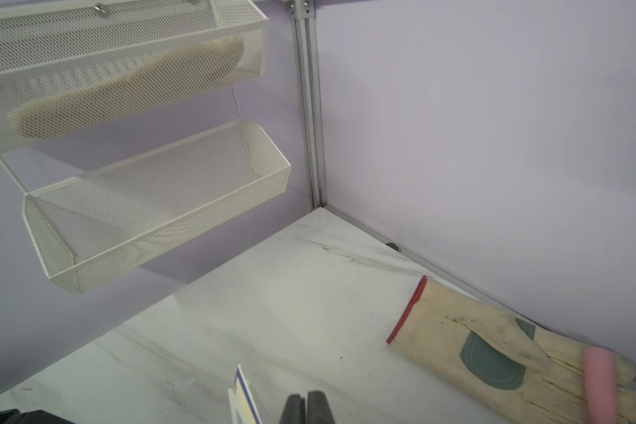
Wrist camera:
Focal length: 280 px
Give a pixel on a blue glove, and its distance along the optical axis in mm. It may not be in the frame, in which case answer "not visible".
not visible
